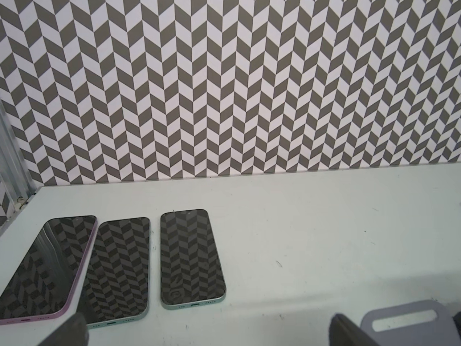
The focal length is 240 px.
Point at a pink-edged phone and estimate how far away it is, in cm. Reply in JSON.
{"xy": [44, 282], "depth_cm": 26.9}
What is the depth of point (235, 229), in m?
0.356
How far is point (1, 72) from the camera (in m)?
0.395
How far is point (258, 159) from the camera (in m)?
0.519
